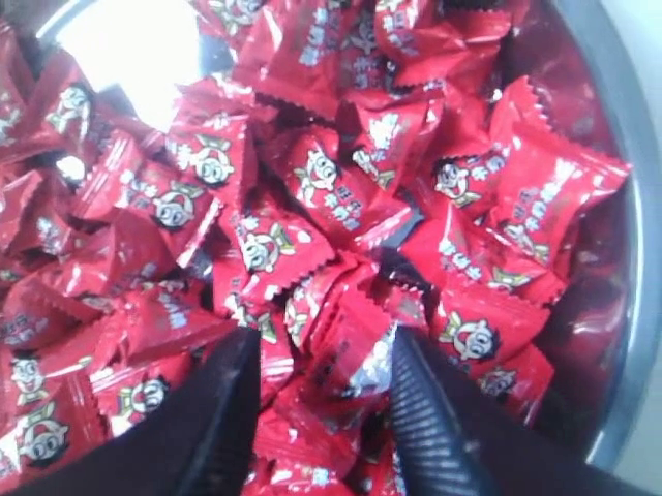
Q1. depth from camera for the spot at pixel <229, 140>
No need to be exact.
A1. 0.14 m

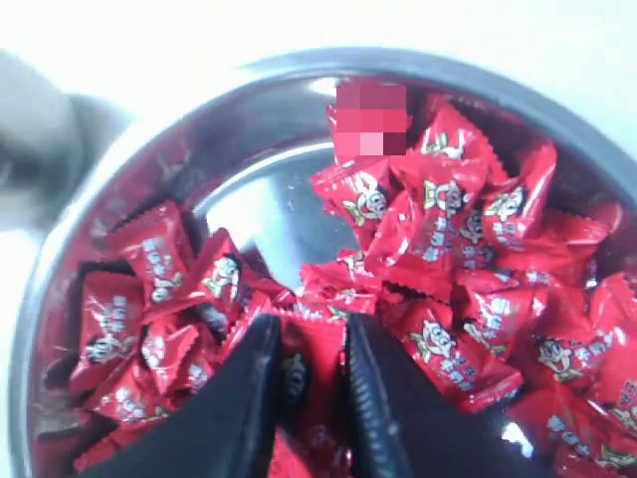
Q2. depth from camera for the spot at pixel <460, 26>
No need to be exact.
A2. 0.18 m

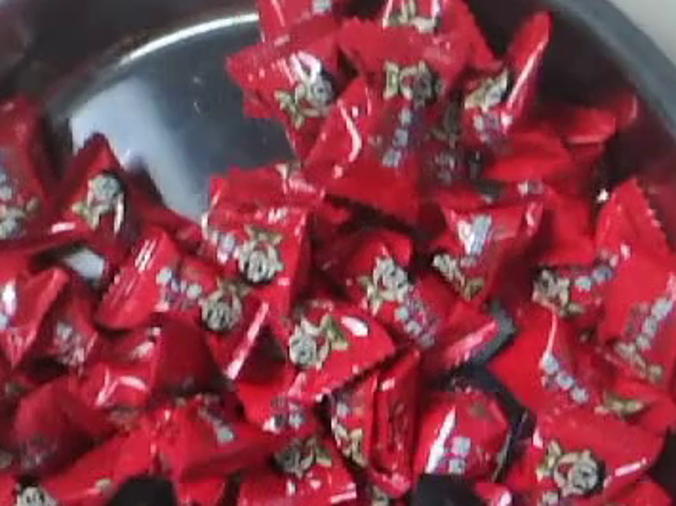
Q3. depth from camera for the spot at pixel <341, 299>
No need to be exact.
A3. 0.24 m

